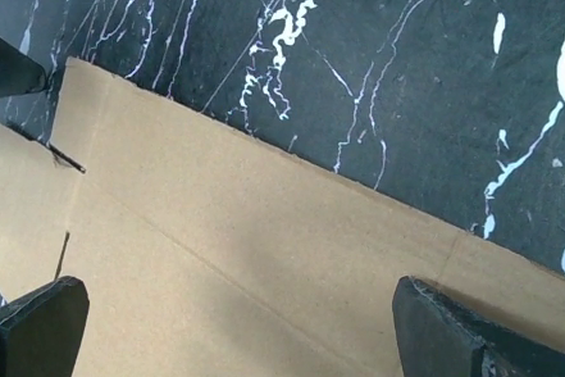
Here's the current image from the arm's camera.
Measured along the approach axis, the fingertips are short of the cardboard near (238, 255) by 3.6 cm.
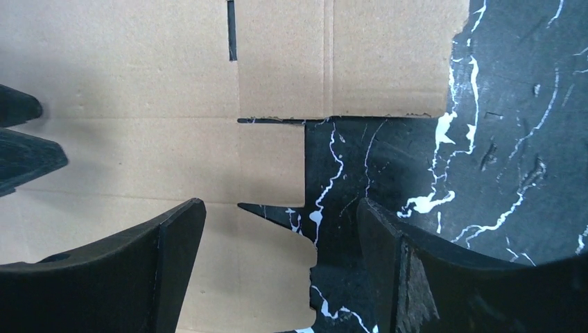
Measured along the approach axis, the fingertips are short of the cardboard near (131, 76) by 7.2 cm.
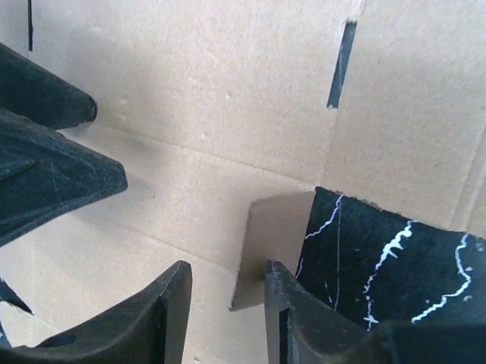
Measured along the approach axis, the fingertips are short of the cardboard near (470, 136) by 2.2 cm.
